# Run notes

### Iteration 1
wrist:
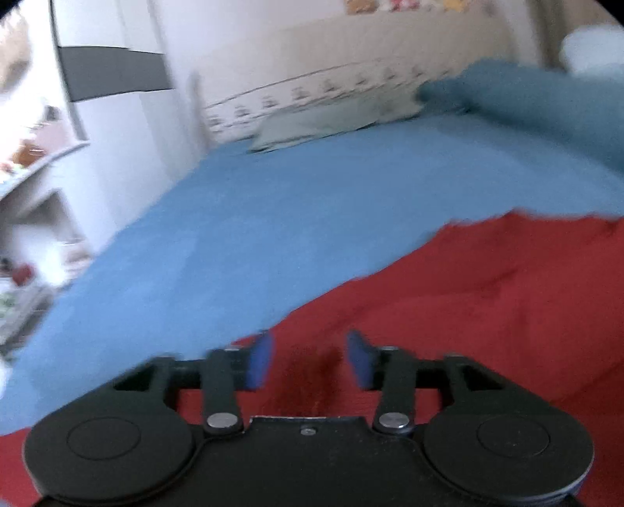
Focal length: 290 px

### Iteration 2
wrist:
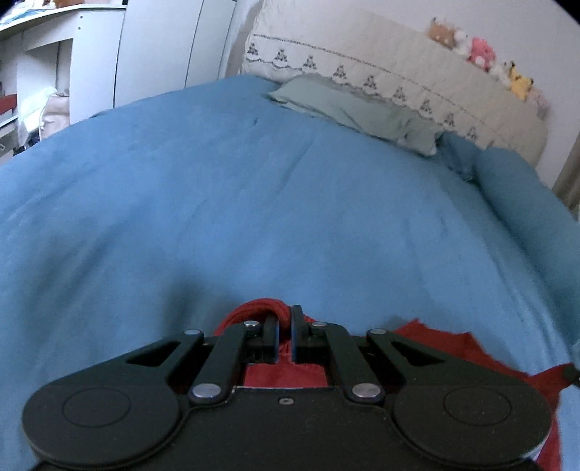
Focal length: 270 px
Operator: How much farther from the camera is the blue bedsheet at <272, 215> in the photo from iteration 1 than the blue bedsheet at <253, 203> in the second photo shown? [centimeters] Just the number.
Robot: 10.0
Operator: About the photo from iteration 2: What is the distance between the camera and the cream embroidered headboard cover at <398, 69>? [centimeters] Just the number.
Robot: 103.1
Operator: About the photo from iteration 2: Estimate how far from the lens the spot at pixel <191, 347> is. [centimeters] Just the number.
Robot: 8.0
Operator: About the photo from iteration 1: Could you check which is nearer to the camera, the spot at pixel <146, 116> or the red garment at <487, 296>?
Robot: red garment at <487, 296>
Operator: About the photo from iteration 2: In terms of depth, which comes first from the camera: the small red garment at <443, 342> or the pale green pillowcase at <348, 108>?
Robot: small red garment
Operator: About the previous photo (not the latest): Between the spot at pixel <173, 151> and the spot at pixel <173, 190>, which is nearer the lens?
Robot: spot at pixel <173, 190>
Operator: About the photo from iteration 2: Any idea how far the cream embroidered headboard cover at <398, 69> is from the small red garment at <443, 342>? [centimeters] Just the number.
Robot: 130.1
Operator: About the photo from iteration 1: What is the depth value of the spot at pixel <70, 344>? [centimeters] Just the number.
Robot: 28.4
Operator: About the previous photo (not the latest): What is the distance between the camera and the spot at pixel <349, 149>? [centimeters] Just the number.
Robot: 67.5
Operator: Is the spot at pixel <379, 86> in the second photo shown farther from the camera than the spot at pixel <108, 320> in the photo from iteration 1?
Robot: Yes
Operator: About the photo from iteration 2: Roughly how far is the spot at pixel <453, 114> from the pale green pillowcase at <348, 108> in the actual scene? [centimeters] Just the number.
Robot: 69.9
